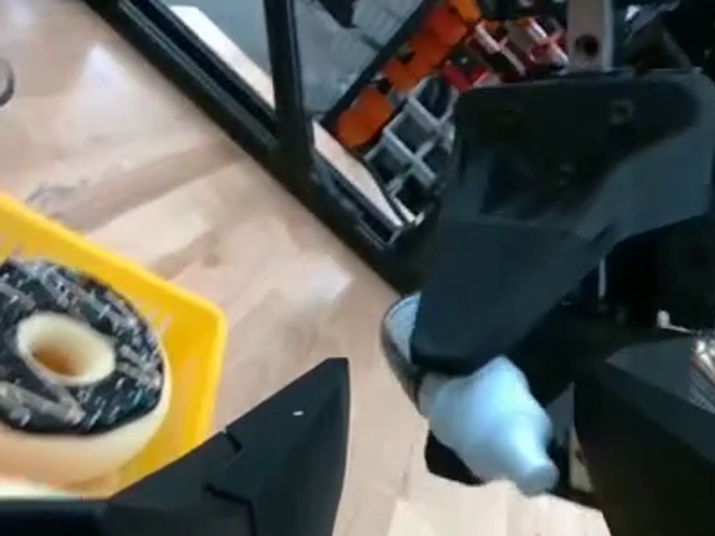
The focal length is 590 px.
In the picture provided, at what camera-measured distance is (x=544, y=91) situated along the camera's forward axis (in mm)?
130

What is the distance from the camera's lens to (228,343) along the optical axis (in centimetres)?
33.3

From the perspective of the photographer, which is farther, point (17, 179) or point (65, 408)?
point (17, 179)

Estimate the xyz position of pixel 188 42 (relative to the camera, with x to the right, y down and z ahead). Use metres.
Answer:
(-0.145, -0.196, 0.522)

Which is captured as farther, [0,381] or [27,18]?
[27,18]

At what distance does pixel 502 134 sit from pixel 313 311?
0.958 ft

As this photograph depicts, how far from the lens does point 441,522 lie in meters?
0.347

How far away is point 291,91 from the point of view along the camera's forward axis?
0.478m

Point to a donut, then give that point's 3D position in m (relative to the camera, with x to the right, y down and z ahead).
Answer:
(24,372), at (-0.097, 0.031, 0.177)

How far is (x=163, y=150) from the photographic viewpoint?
420 mm

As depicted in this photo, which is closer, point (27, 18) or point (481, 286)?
point (481, 286)

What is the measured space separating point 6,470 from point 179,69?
0.393 m

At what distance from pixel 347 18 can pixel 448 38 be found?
0.503 meters

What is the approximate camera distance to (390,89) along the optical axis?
229.3 centimetres

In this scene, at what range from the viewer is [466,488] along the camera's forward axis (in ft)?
1.266

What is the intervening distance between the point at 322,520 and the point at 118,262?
0.598 feet

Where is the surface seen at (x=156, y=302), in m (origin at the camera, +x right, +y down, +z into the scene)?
(-0.082, 0.014, 0.246)

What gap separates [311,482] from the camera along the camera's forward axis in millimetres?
79
